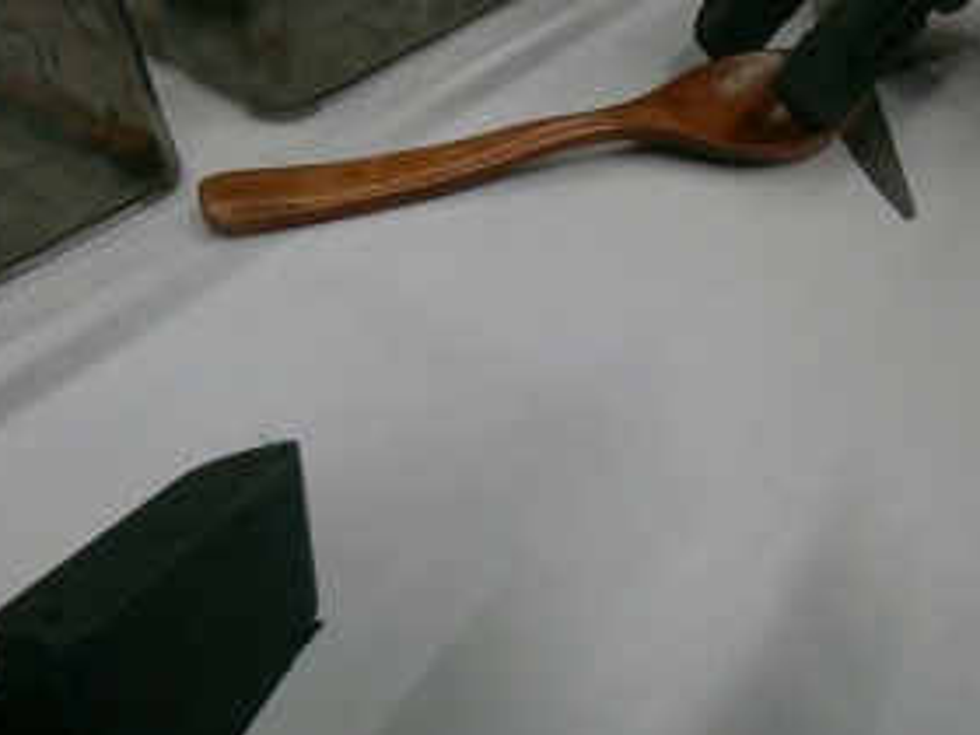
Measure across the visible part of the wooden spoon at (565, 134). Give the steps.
Real span ≈ 14.7 cm
Edges: (205, 184), (781, 105)
Span in the image = √((781 - 205)² + (184 - 105)²) = 581 px
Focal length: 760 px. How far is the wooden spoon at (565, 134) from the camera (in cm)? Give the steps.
Depth = focal length × real span / span in the image = 760 × 14.7 / 581 = 19.2 cm
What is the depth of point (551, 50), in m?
0.24
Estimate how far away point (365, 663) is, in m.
0.12
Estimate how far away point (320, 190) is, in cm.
17.6
